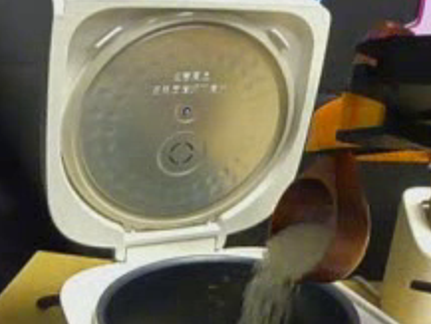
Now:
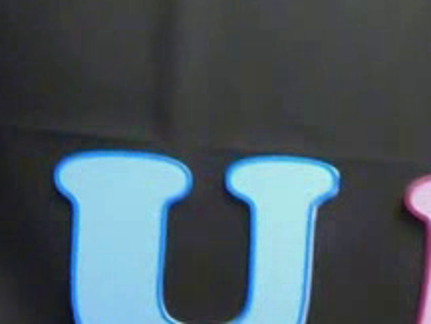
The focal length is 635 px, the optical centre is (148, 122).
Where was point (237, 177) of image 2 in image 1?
out of view
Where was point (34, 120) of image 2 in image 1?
out of view
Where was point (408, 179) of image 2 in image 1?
out of view
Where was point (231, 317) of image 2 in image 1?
out of view
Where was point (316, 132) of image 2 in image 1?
out of view
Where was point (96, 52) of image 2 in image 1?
out of view
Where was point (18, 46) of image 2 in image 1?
out of view
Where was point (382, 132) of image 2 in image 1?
out of view
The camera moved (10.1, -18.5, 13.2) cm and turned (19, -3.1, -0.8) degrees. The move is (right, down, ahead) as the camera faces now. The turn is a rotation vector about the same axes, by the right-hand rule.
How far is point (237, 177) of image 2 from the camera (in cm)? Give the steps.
Same point in image 1: out of view, so can't triangulate
Depth by eye ≈ 71.3 cm
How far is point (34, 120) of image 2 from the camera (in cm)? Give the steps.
Same point in image 1: out of view, so can't triangulate
Depth by eye ≈ 76.3 cm
